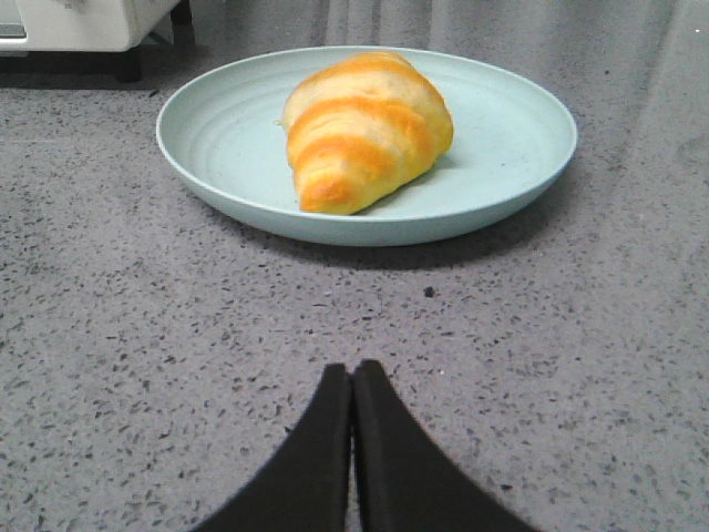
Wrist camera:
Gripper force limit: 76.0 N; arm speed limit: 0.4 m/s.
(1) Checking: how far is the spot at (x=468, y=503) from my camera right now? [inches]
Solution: About 2.6 inches
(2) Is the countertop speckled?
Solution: Yes, it is.
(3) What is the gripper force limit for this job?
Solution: 76.0 N
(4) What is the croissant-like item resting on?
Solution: A pale green plate.
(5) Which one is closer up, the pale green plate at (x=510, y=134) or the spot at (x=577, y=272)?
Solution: The spot at (x=577, y=272)
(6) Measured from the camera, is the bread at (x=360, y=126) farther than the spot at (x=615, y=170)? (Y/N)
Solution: N
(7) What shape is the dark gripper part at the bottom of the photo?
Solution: It is shaped like a triangle that narrows to a blunt tip at the top.
